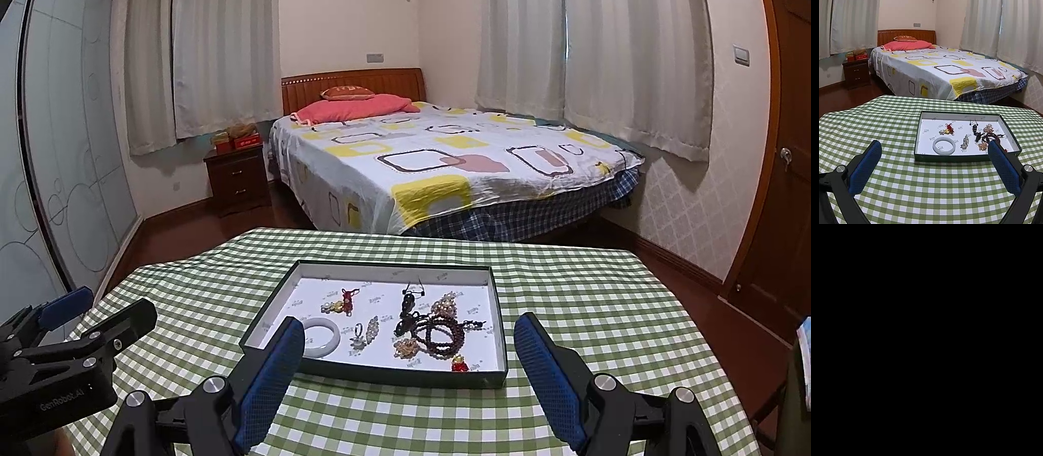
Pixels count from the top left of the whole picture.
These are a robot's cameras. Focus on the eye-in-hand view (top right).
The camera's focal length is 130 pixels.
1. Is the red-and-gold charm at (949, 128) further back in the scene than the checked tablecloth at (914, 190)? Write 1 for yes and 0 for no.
1
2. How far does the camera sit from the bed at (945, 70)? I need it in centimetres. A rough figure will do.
About 86 cm.
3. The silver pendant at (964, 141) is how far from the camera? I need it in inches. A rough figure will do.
About 16 in.
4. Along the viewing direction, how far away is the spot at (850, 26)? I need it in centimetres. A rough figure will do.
About 151 cm.
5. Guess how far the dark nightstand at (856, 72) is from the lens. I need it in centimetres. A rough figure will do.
About 180 cm.
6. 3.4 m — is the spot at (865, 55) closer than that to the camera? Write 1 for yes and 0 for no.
1
